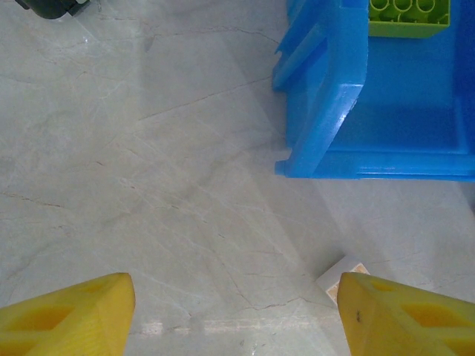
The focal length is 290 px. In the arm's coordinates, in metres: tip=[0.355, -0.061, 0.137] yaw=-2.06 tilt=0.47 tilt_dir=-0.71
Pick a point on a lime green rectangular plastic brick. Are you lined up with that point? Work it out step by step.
Lime green rectangular plastic brick: at (411, 18)
Going straight down, the gripper lands at: (216, 227)
Error right in the picture ≈ 0.134 m
Error up in the picture ≈ 0.144 m
Picture right, in the arm's axes = (cos(yaw), sin(yaw)) = (cos(-2.06), sin(-2.06)) = (-0.470, -0.883)
Picture up, in the arm's axes = (-sin(yaw), cos(yaw)) = (0.883, -0.470)
Move = error right · picture right + error up · picture up = 0.134 · (-0.470, -0.883) + 0.144 · (0.883, -0.470) = (0.064, -0.186) m
Goal = tip + move = (0.355, -0.061) + (0.064, -0.186) = (0.419, -0.247) m
Distance to move = √(0.064² + (-0.186)²) = 0.197 m
Lined up (within 0.02 m)? 0.197 ≥ 0.02, so no
